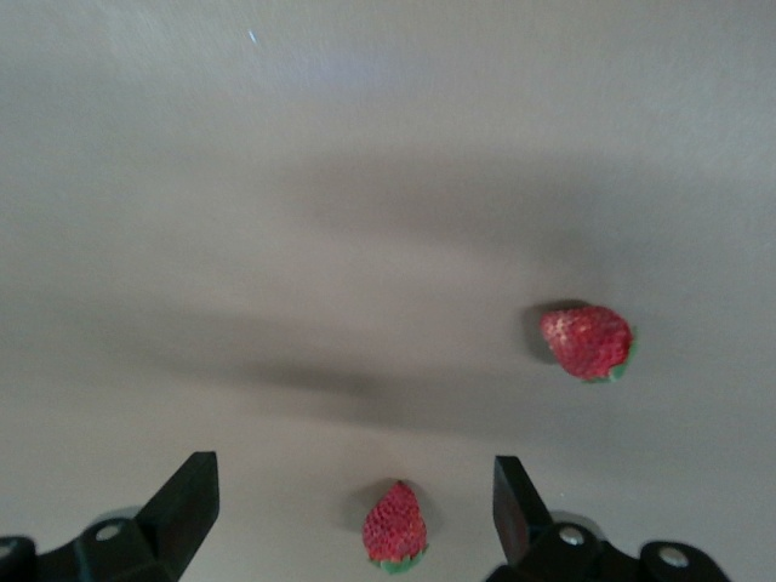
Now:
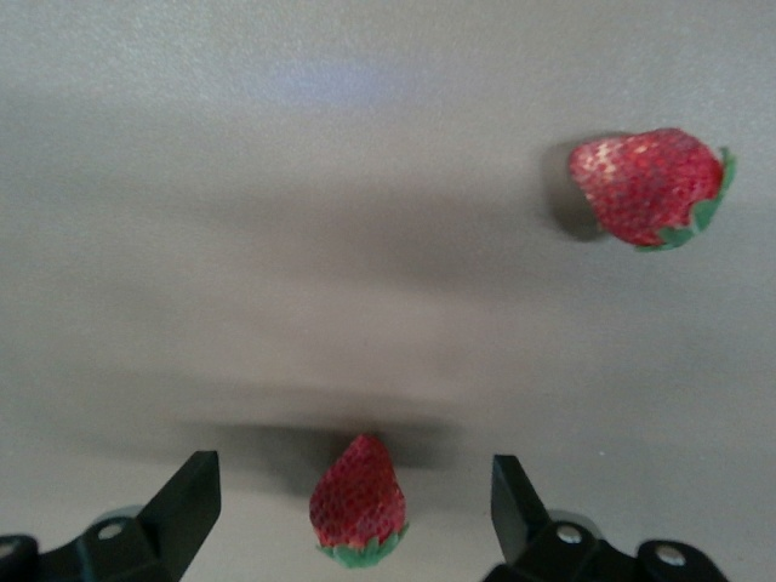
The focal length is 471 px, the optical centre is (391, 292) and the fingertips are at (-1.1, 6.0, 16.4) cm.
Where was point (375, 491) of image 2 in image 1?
[407, 525]
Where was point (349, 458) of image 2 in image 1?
[390, 502]
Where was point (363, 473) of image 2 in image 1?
[399, 513]
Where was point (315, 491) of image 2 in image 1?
[367, 525]
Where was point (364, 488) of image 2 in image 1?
[400, 523]
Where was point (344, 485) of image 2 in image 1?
[387, 521]
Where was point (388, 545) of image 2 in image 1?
[416, 559]
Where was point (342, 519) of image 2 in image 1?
[386, 544]
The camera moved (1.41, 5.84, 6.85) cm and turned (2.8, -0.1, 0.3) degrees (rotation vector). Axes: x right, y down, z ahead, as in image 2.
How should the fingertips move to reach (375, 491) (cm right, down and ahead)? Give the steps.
Same point in image 1: (407, 525)
Lens distortion: small
Corrected for the turn = (407, 525) rotated by (-2.8, 0.1, -0.3) degrees = (410, 554)
Shift in y = 554 - 491 = 63 px
Pixels from centre = 554 - 292 = 262 px
Depth = (focal length * move down - pixels from centre * move ahead) / shift = (471 * 5.84 - 262 * 6.85) / 63 = (2750.64 - 1794.7) / 63 = 955.94 / 63 = 15.2 cm
Right of the camera = (x - centre x) * depth / focal length = (375 - 391) * 15.2 / 471 = -0.5 cm
Down from the camera = (y - centre y) * depth / focal length = (491 - 292) * 15.2 / 471 = 6.4 cm
From the fingertips = (right, down, depth) - fingertips = (-0.5, 6.4, 15.2) - (-1.1, 6.0, 16.4) = (0.6, 0.4, -1.2) cm
If I closed now, would that point be between the fingertips? yes
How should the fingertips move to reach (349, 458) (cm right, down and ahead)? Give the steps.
Same point in image 1: (390, 502)
Lens distortion: small
Corrected for the turn = (390, 502) rotated by (-2.8, 0.1, -0.3) degrees = (392, 530)
Shift in y = 530 - 458 = 72 px
Pixels from centre = 530 - 292 = 238 px
Depth = (focal length * move down - pixels from centre * move ahead) / shift = (471 * 5.84 - 238 * 6.85) / 72 = (2750.64 - 1630.3) / 72 = 1120.34 / 72 = 15.6 cm
Right of the camera = (x - centre x) * depth / focal length = (349 - 391) * 15.6 / 471 = -1.4 cm
Down from the camera = (y - centre y) * depth / focal length = (458 - 292) * 15.6 / 471 = 5.5 cm
From the fingertips = (right, down, depth) - fingertips = (-1.4, 5.5, 15.6) - (-1.1, 6.0, 16.4) = (-0.3, -0.5, -0.8) cm
If I closed now, would that point be between the fingertips? yes
